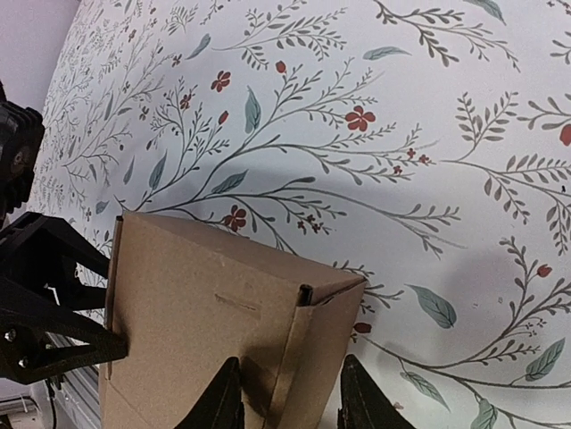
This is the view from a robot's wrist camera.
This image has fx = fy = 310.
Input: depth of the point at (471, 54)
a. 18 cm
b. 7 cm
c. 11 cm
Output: c. 11 cm
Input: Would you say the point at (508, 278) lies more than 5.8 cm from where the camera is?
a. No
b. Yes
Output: b. Yes
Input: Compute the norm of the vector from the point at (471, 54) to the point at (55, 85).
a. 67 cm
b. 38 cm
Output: a. 67 cm
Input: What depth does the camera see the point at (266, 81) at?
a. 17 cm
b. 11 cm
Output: a. 17 cm
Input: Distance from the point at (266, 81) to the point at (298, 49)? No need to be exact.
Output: 3 cm
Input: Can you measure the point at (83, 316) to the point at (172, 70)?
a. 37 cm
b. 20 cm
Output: b. 20 cm
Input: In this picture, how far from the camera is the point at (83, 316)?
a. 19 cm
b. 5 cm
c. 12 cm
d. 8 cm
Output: c. 12 cm
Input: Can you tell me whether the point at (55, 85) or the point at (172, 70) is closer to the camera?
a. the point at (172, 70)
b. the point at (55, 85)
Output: a. the point at (172, 70)
